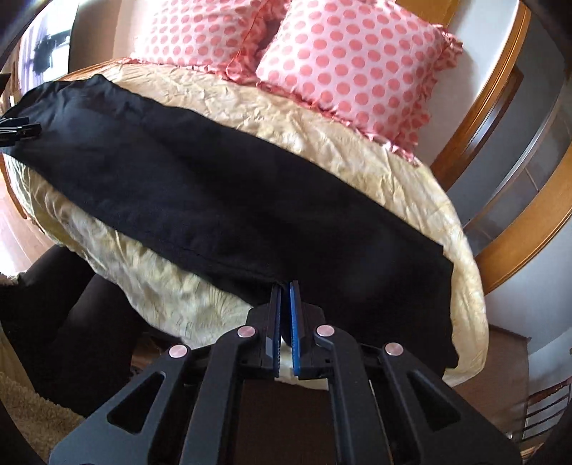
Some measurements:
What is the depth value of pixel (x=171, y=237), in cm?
12.8
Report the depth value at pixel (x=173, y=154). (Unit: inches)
6.8
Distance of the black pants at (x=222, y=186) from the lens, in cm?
17.0
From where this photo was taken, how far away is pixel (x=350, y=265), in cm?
16.8
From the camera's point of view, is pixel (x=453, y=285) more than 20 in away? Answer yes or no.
No.
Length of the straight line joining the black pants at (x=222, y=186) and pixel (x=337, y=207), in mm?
108
